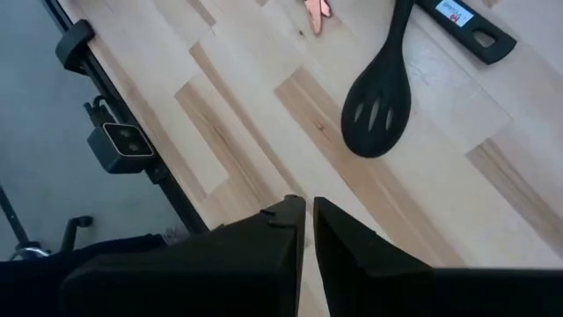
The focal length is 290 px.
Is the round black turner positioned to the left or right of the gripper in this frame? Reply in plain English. In the photo, the round black turner is found to the right of the gripper.
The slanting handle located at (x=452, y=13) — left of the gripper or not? No.
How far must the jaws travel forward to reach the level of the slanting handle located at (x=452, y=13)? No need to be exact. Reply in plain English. Along where the gripper points, the separation between its tips and the slanting handle located at (x=452, y=13) is 16 cm.
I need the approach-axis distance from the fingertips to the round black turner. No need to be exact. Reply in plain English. Along the tool axis, the round black turner sits beyond the tool tip by 15 cm.
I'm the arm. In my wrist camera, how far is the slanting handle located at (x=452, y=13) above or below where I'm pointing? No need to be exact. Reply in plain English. The up/down move of the end effector in its own frame that lines it up with the slanting handle located at (x=452, y=13) is 9 cm up.
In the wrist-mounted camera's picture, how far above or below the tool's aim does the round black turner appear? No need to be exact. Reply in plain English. Seen from the wrist camera, the round black turner sits off the gripper axis vertically, at 1 cm up.
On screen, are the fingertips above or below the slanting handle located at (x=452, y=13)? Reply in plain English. In the image, the fingertips are below the slanting handle located at (x=452, y=13).
